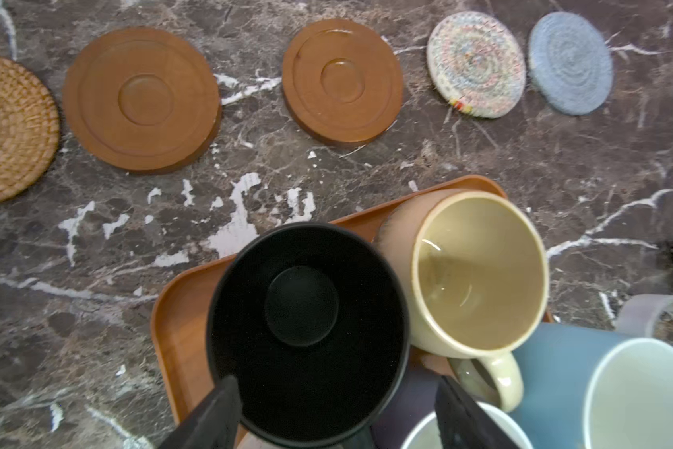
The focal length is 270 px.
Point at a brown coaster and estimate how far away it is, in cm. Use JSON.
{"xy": [140, 93], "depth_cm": 20.8}
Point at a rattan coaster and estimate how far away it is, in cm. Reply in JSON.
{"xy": [476, 63], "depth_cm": 26.5}
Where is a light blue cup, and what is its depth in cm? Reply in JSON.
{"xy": [614, 411], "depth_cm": 17.9}
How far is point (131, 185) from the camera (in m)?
0.207
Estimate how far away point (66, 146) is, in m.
0.202
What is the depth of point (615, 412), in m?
0.179
